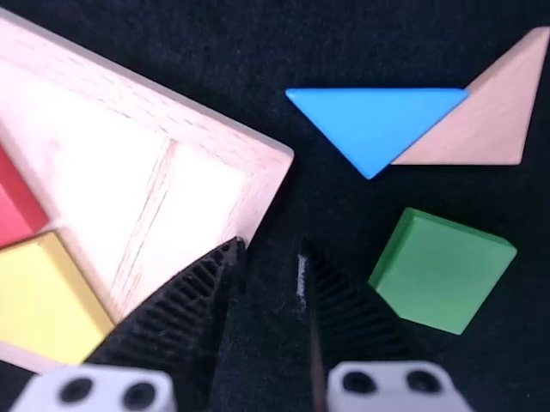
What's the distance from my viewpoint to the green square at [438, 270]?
12.2 centimeters
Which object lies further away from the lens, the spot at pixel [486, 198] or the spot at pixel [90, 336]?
the spot at pixel [90, 336]
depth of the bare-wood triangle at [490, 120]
10.5 centimeters
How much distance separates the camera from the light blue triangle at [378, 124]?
10.7 centimeters
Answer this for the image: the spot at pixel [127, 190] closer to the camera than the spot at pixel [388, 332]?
no
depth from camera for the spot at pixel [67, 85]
10.8 centimeters
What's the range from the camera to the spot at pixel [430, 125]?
10.6 centimeters
